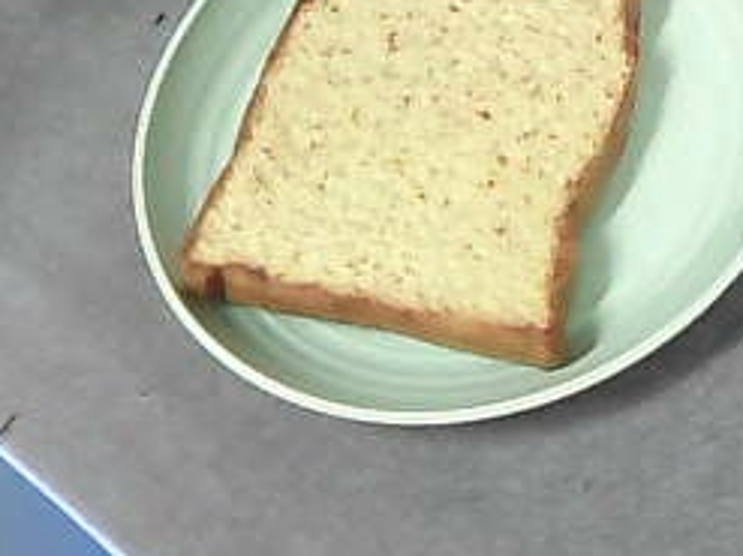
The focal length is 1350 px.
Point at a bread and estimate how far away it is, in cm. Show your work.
Location: (440, 106)
Edges: (258, 82), (615, 156)
Span in pixels = sqrt((615 - 258)**2 + (156 - 82)**2) = 365 px
True span ~ 11.2 cm
Distance from the camera = focal length * true span / span in pixels = 1350 * 11.2 / 365 = 41.4 cm
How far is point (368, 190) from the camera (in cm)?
39.8
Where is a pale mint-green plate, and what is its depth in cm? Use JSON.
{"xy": [729, 70], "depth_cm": 39.2}
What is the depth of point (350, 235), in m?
0.393
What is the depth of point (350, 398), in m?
0.386
